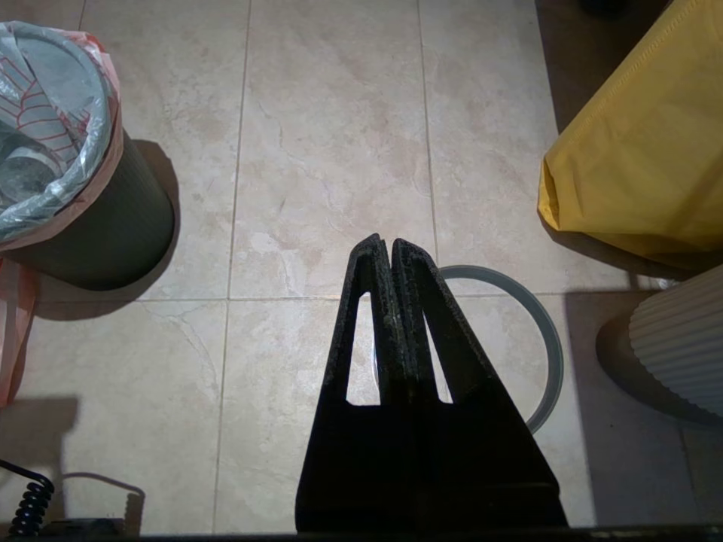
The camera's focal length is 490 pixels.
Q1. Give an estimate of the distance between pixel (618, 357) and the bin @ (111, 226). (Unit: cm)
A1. 66.3 cm

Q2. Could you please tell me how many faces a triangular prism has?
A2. A triangular prism has five faces.

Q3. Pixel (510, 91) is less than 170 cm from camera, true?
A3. Yes

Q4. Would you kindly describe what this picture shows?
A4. A black gripper points out over a beige tiled floor, with a lined bin on the left, a grey ring on the floor, and a yellow bag-like item and a pale ribbed container on the right.

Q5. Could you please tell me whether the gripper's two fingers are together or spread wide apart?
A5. The two fingers are together, with their tips nearly touching.

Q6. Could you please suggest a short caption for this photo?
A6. A robot's view of a tiled floor with household items around it.

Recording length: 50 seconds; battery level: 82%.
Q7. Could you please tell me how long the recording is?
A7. The recording is 50 seconds long.

